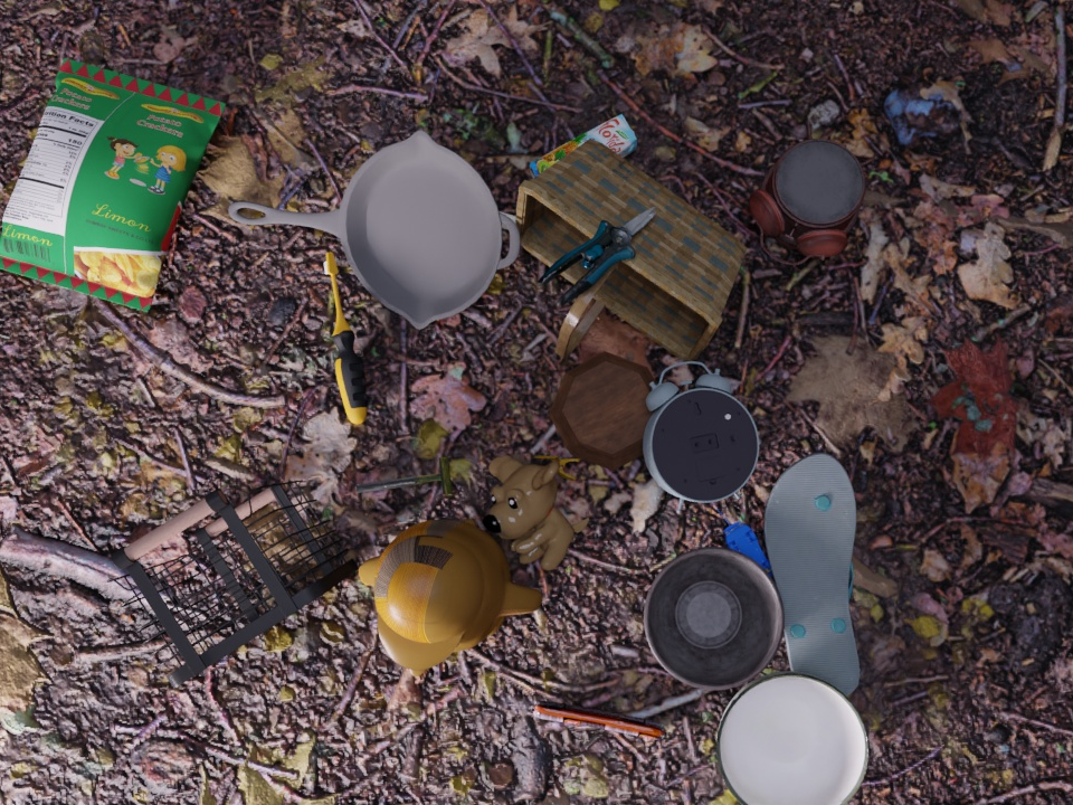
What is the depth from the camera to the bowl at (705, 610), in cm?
109.0
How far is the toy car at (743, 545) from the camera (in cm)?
113.0
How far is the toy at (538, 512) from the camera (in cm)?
109.9
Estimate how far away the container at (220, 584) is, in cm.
101.9
